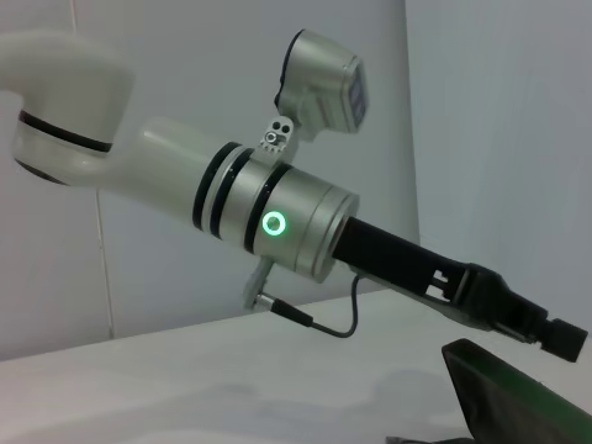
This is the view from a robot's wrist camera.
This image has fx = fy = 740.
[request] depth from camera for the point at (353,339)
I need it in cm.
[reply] roughly 74.7 centimeters
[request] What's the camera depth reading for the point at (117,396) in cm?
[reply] roughly 64.3 centimeters
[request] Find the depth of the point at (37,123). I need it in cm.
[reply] roughly 40.2 centimeters
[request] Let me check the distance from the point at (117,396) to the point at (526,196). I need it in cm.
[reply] roughly 42.5 centimeters
